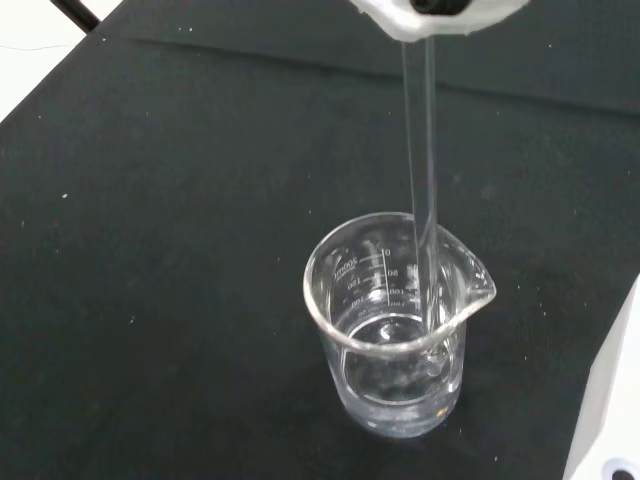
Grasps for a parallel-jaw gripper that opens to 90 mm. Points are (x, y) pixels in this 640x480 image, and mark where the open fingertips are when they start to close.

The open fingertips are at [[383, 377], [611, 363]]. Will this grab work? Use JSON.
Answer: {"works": false, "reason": "finger_hits_object"}

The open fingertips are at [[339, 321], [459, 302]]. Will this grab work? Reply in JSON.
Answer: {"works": false, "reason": "too_narrow"}

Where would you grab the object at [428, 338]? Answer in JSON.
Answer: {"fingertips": [[297, 318], [504, 304]]}

